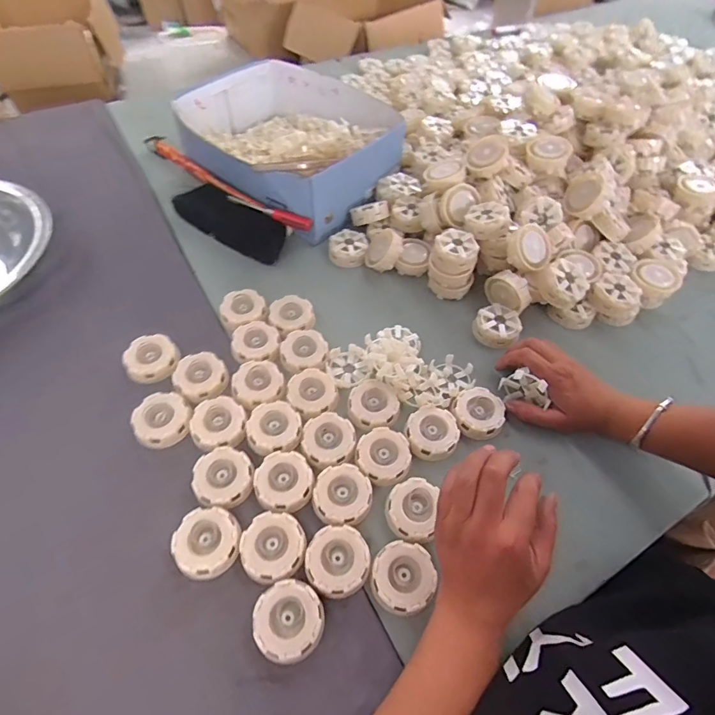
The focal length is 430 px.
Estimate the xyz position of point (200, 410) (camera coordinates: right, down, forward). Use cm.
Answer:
(-18.0, 6.0, 49.6)

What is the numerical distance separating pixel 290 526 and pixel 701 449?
401mm

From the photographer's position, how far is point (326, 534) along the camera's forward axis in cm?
42.9

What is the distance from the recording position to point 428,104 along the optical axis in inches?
33.43

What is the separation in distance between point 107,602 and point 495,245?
62.0 cm

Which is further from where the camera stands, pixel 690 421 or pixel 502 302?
pixel 502 302

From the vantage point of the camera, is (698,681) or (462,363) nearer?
(698,681)

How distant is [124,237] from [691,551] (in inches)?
40.83

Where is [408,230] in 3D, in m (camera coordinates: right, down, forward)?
(0.080, -0.202, 0.687)

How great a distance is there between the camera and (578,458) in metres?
0.49

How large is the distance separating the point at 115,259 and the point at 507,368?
23.38 inches

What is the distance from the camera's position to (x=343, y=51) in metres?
2.23

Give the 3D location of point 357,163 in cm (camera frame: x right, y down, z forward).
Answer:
(0.0, -29.9, 67.1)

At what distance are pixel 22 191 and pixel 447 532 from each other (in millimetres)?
719

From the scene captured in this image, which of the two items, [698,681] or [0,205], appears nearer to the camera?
[698,681]

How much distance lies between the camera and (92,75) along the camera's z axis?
1.96 metres

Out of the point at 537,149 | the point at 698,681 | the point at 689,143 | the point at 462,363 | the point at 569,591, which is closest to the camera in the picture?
the point at 698,681

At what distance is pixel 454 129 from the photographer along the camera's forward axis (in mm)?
794

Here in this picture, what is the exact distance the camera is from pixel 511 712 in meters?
0.30

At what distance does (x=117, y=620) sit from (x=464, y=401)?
42.5 centimetres

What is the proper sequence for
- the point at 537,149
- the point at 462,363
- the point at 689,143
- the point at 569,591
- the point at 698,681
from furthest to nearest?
the point at 689,143, the point at 537,149, the point at 462,363, the point at 569,591, the point at 698,681

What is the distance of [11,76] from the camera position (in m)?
1.88

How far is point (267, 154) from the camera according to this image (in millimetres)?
750
